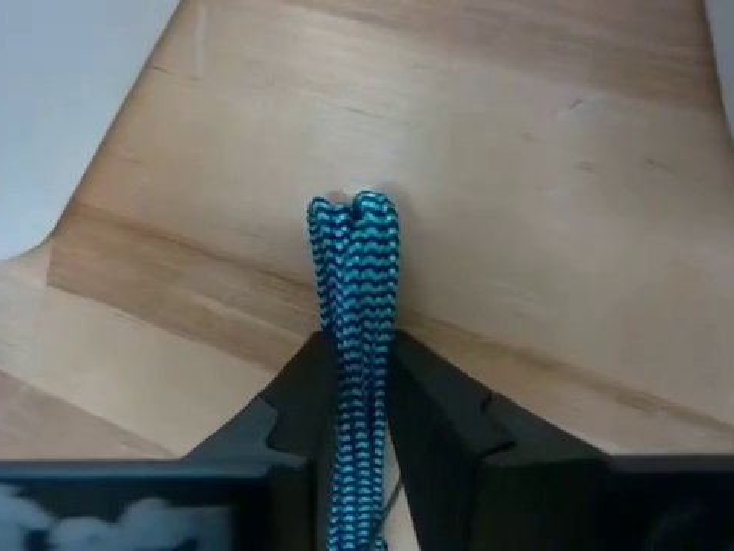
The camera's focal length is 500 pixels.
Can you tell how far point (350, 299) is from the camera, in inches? 4.0 in
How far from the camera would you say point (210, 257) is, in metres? 0.117 m
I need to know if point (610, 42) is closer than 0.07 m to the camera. No
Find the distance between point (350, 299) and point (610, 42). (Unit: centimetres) 6.9 cm
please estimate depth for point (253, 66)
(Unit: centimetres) 10.8 cm
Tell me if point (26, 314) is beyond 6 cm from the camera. Yes
